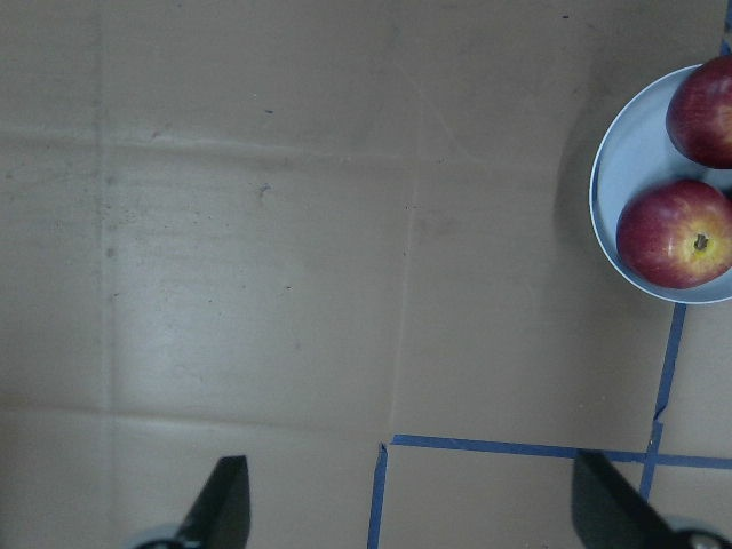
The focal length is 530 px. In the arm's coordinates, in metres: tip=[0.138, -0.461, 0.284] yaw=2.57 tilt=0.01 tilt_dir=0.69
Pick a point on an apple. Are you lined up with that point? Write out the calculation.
Apple: at (675, 228)
Where the gripper would land: (386, 307)
Gap right in the image ≈ 0.197 m
Gap up in the image ≈ 0.063 m
Image right, in the arm's axes = (cos(yaw), sin(yaw)) = (cos(2.57), sin(2.57)) = (-0.841, 0.541)
Image up, in the arm's axes = (-sin(yaw), cos(yaw)) = (-0.541, -0.841)
Move = gap right · image right + gap up · image up = 0.197 · (-0.841, 0.541) + 0.063 · (-0.541, -0.841) = (-0.200, 0.054) m
New position = tip + move = (0.138, -0.461) + (-0.200, 0.054) = (-0.062, -0.407) m
Length of the move = √((-0.200)² + 0.054²) = 0.207 m
Lined up (within 0.02 m)? 0.207 ≥ 0.02, so no
